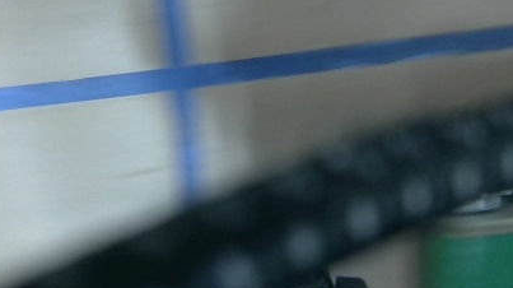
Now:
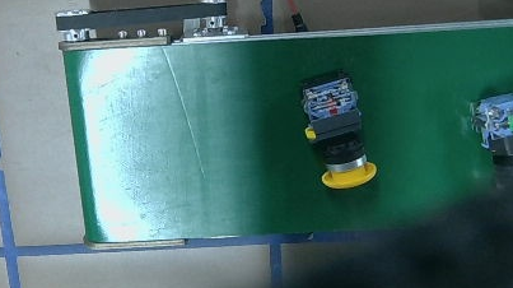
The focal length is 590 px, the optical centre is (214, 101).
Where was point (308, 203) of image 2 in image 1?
out of view
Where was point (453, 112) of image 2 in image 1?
out of view
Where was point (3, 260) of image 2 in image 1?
out of view
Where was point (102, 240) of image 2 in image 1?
out of view
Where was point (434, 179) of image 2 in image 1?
out of view
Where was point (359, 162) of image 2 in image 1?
out of view
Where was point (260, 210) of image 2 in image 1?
out of view
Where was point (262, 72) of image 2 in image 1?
out of view
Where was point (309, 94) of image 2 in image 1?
out of view
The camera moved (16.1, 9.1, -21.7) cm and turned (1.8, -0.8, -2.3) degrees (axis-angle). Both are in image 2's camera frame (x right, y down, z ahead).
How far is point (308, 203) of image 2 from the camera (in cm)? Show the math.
In image 1: out of view, so can't triangulate
Depth ~ 44.4 cm
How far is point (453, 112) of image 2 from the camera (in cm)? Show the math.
In image 1: out of view, so can't triangulate
Depth ~ 42.6 cm
